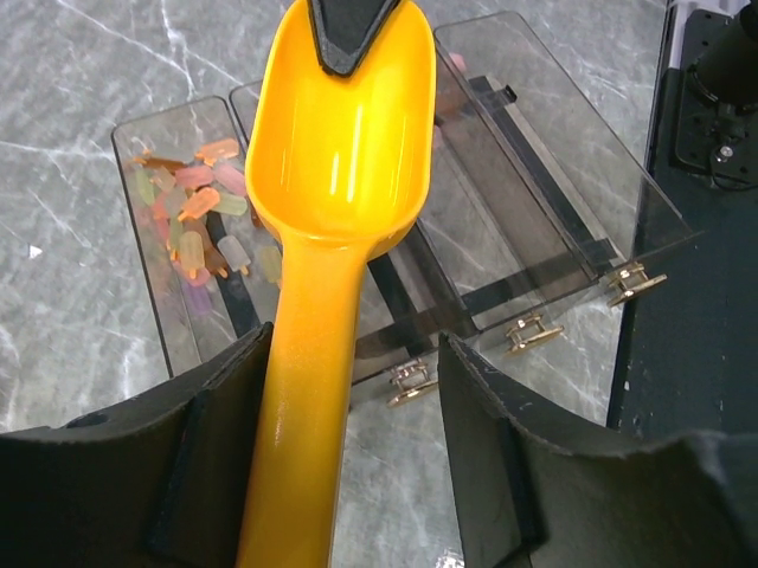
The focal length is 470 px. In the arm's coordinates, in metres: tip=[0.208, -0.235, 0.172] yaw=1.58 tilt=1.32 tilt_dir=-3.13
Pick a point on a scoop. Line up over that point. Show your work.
Scoop: pixel (349, 153)
Going straight down, the gripper lands at: (358, 342)
Gap right in the image ≈ -0.006 m
Gap up in the image ≈ 0.074 m
Image right, in the arm's axes = (cos(yaw), sin(yaw)) = (cos(1.58), sin(1.58)) = (-0.009, 1.000)
Image up, in the arm's axes = (-sin(yaw), cos(yaw)) = (-1.000, -0.009)
Move = gap right × image right + gap up × image up = -0.006 × (-0.009, 1.000) + 0.074 × (-1.000, -0.009) = (-0.074, -0.007) m
Target = tip + move = (0.208, -0.235) + (-0.074, -0.007) = (0.134, -0.242) m
Length of the move = √((-0.074)² + (-0.007)²) = 0.074 m
Already lined up (within 0.02 m)? 0.074 ≥ 0.02, so no
